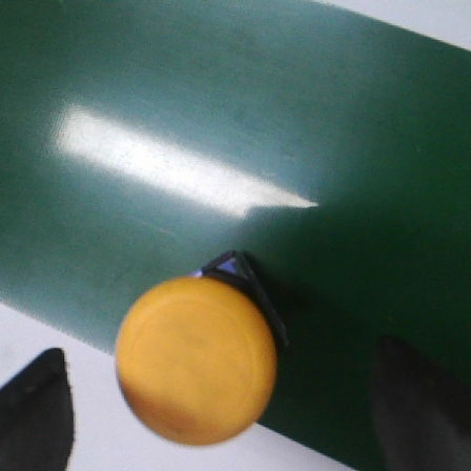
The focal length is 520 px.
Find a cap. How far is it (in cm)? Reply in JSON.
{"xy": [196, 356], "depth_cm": 10.7}
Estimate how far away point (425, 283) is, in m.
0.181
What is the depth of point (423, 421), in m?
0.090
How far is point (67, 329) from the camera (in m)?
0.201
